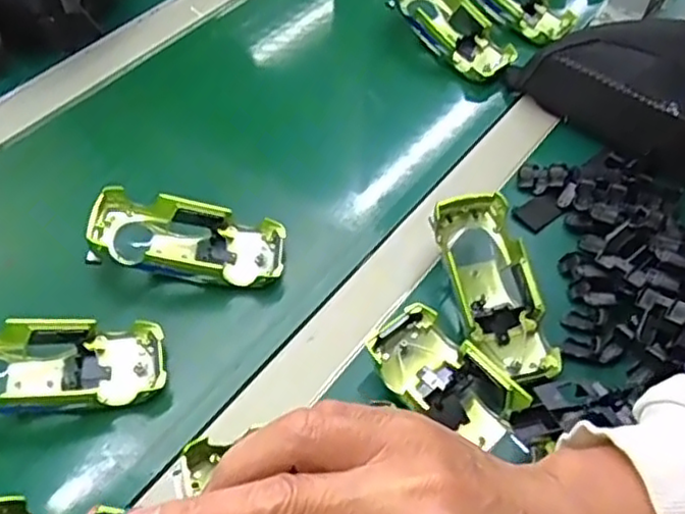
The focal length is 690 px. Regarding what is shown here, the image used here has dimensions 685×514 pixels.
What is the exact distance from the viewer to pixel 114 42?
0.67 m

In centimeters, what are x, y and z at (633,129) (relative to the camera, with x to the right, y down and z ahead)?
(23.3, -10.3, 55.7)

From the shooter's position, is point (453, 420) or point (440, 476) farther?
point (453, 420)

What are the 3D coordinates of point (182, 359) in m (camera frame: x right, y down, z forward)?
(-0.107, 0.069, 0.467)

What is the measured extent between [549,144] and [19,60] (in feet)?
1.57

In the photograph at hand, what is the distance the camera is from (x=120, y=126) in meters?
0.61

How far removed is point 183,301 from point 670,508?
0.34 metres

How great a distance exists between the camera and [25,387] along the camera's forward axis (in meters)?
0.44

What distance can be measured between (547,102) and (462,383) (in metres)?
0.29

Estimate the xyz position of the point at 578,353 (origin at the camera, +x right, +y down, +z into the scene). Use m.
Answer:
(0.156, 0.064, 0.458)

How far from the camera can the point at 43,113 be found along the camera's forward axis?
0.60m

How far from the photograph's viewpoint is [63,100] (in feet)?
2.01

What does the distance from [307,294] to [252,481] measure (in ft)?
0.90

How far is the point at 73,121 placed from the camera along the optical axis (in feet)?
1.98

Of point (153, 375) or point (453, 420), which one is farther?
point (153, 375)

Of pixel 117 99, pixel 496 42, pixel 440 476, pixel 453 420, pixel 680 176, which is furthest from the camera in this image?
pixel 496 42

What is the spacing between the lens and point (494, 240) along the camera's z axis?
0.49m

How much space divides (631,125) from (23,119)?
506mm

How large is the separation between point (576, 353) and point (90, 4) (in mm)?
516

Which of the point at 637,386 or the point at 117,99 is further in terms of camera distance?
the point at 117,99

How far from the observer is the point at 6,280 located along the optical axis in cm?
49.7

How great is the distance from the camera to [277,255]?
50.4 centimetres

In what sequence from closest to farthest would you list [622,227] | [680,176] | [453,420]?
[453,420]
[622,227]
[680,176]
